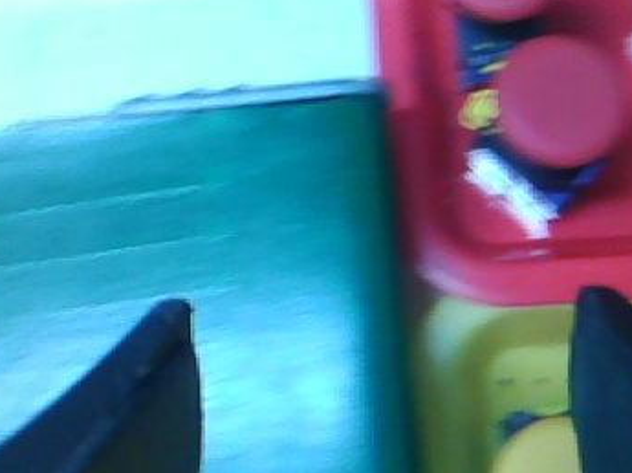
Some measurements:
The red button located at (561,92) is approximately 3.3 cm in width.
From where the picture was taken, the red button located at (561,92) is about 24.6 cm away.
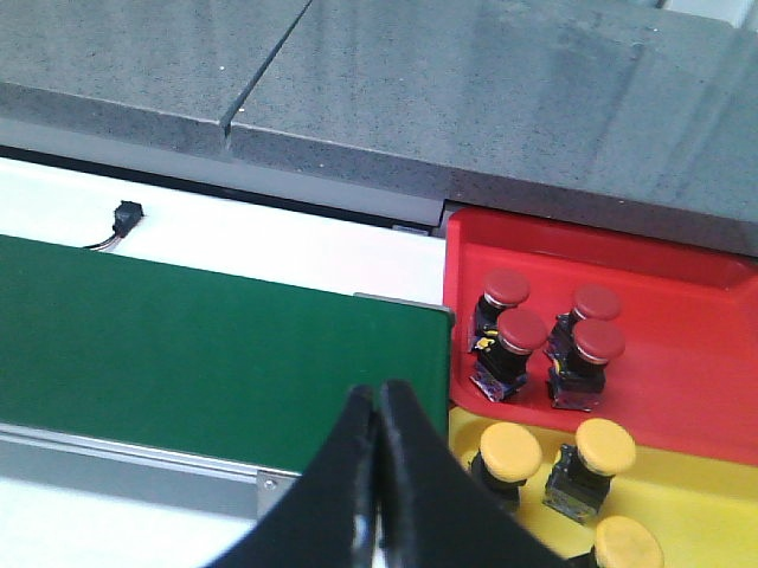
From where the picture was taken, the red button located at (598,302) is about 45.8 cm away.
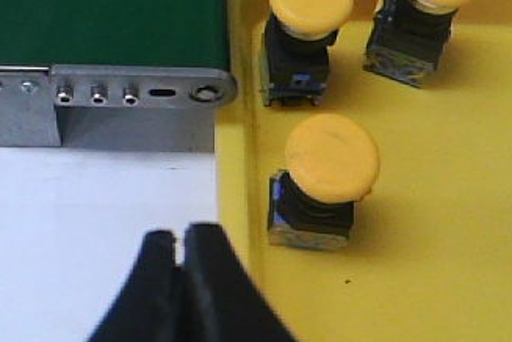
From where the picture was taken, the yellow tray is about 34.9 cm away.
